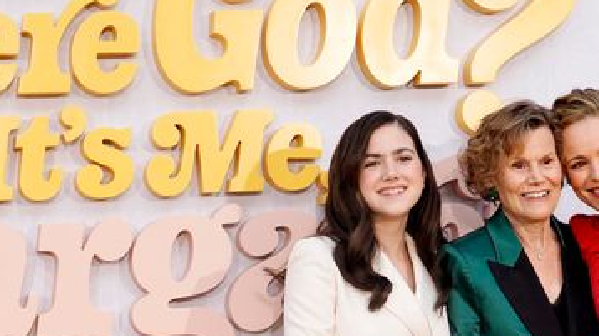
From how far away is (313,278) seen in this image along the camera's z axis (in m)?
2.31

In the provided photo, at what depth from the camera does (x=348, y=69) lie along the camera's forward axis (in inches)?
110

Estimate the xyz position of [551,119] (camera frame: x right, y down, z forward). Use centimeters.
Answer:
(51, -10, 249)

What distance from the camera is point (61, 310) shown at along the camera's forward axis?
2611mm

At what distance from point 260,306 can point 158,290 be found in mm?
232

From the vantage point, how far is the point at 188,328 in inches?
105

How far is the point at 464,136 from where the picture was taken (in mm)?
2848

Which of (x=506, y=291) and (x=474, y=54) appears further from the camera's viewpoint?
(x=474, y=54)

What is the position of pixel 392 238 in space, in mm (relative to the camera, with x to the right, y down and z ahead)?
(185, 141, 2429)

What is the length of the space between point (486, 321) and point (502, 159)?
32 cm

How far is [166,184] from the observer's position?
267 centimetres

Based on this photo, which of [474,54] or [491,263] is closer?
[491,263]

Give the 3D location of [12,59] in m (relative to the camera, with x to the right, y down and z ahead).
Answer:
(-0.63, -0.24, 2.64)

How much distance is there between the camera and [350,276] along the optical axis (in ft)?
7.61

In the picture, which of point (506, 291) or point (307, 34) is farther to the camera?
point (307, 34)

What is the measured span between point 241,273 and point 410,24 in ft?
2.30

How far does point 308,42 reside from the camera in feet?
9.15

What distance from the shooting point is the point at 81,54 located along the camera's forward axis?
263 cm

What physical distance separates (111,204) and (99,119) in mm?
191

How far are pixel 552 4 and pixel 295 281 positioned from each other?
0.99 m

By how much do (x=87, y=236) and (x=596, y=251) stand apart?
3.55ft
